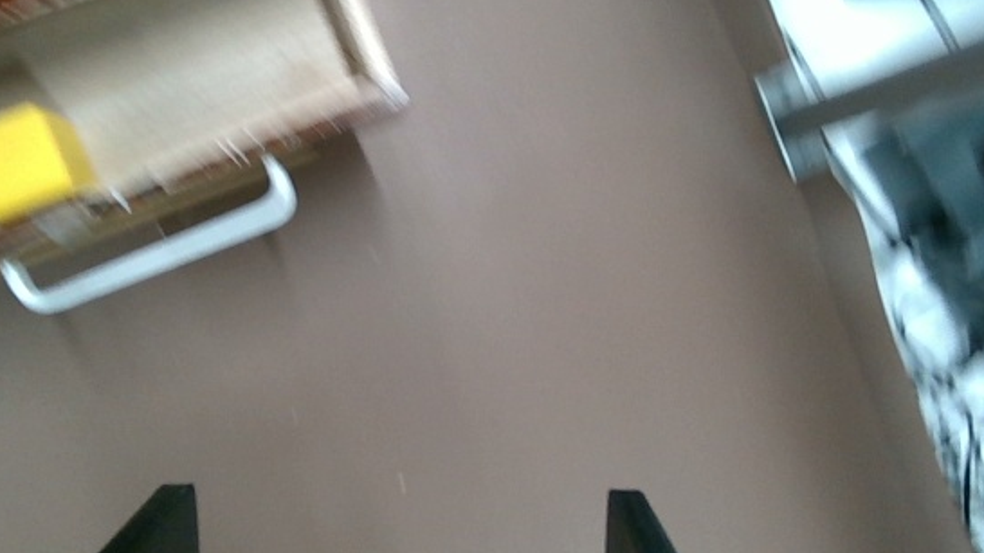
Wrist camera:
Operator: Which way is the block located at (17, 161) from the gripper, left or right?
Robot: Left for the block located at (17, 161).
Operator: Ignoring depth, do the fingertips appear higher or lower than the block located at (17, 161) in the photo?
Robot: The fingertips are lower in the photo.
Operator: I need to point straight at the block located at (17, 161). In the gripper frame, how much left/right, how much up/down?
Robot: Move the gripper 22.7 centimetres left and 8.5 centimetres up.
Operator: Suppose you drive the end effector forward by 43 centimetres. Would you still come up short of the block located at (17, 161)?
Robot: No
